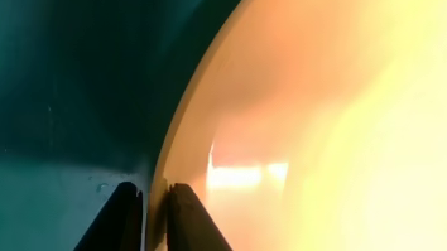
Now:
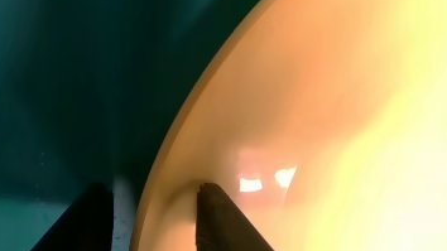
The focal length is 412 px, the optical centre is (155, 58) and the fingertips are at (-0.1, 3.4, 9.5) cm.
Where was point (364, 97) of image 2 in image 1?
[360, 66]
